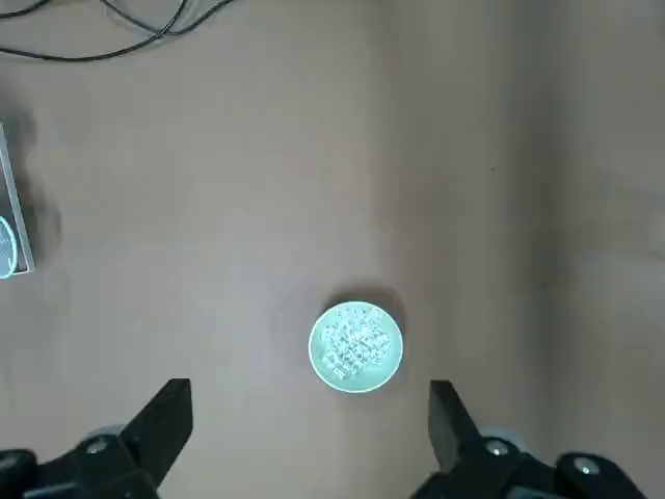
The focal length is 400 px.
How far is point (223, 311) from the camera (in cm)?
63.1
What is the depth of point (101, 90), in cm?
60.2
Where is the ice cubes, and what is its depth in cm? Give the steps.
Location: (355, 342)
Endpoints: (323, 353), (382, 327)
Size in pixels = √((382 - 323)² + (353 - 327)²) = 64 px
Real size ≈ 9.7 cm
Distance from the camera = focal length × real size / size in pixels = 400 × 9.7 / 64 = 60.6 cm
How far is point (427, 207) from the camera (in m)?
0.61
